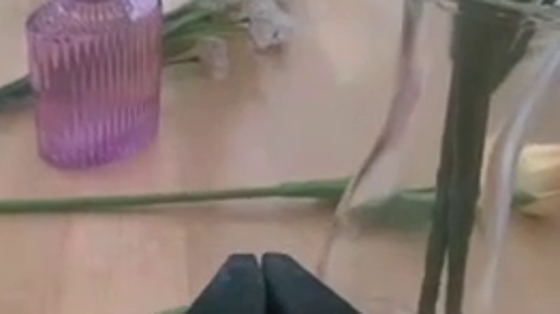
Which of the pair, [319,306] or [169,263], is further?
[169,263]

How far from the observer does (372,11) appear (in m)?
0.49

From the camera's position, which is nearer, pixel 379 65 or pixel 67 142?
pixel 67 142

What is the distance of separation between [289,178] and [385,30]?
0.18 m

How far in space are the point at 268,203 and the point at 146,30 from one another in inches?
3.68

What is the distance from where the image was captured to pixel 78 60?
282 mm

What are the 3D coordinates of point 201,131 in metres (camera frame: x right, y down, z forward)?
(-0.040, -0.013, 0.347)

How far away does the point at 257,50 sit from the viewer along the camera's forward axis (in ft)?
1.39

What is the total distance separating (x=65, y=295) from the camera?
0.818 ft

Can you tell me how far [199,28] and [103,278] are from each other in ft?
0.60

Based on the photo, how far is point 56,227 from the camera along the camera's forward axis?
27.7 cm

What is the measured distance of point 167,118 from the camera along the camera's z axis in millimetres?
354

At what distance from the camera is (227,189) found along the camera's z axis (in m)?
0.31

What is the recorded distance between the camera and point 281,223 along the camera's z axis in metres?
0.30

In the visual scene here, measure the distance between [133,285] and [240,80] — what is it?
166 millimetres

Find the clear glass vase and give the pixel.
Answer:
(477, 133)

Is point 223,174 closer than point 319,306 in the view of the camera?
No

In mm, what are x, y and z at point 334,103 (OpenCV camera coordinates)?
(28, -29, 387)
